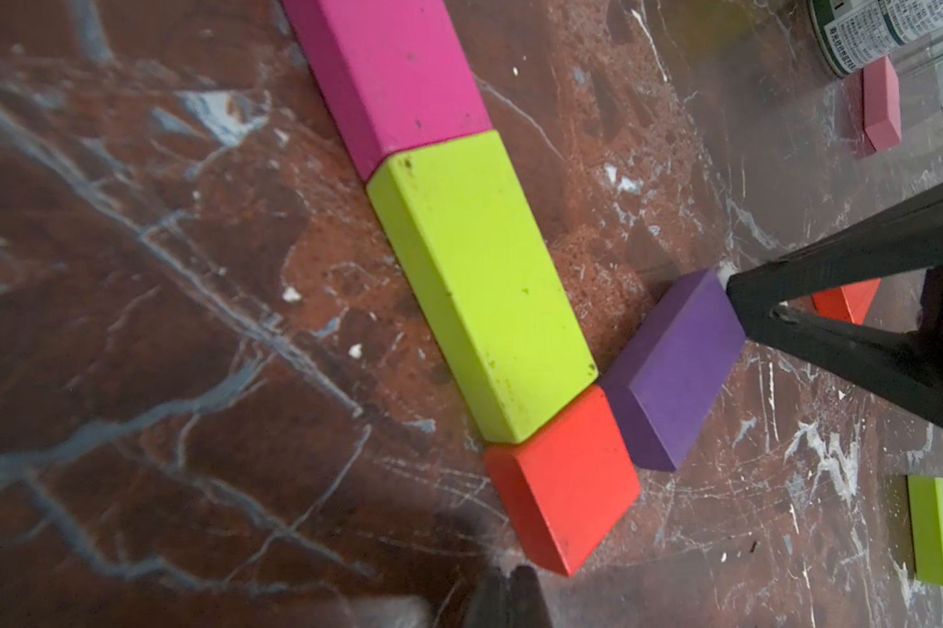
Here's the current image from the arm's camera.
(1) Robot: what's my move to the lime green block at column 445, row 192 in my own frame, on all axes?
Solution: It's 0.5 inches left, 2.9 inches up and 1.1 inches forward.
(2) Is the magenta block at column 368, row 15 within a radius of 10 inches around the gripper fingertips?
Solution: Yes
(3) Straight-line distance, gripper fingertips to the red corner block at column 565, row 481?
Solution: I estimate 1.0 inches.
(4) Give me the side offset to the purple block at column 664, row 380, measured from the fingertips.
Solution: Approximately 1.7 inches right.
(5) With 3 inches more along my pointing direction, would I still be short of the purple block at column 664, row 380?
Solution: No
